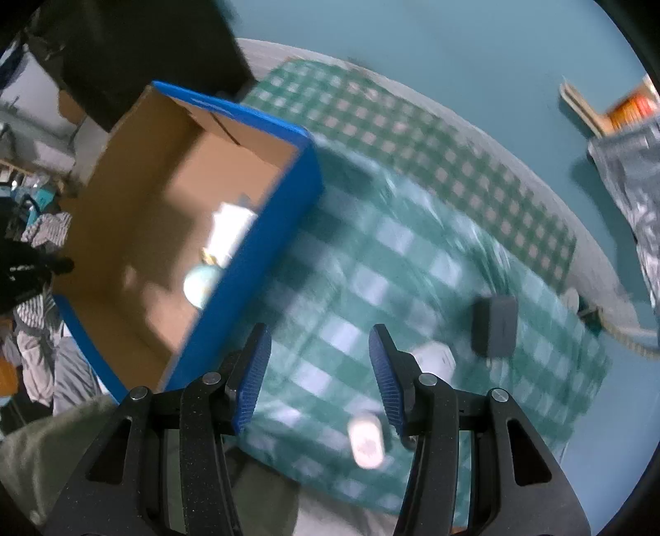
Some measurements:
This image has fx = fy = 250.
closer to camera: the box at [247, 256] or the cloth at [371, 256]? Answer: box
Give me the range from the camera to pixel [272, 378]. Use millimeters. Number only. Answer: 267
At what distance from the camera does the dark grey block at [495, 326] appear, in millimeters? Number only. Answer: 208
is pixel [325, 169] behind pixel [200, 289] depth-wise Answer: Yes.
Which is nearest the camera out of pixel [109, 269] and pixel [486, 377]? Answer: pixel [486, 377]
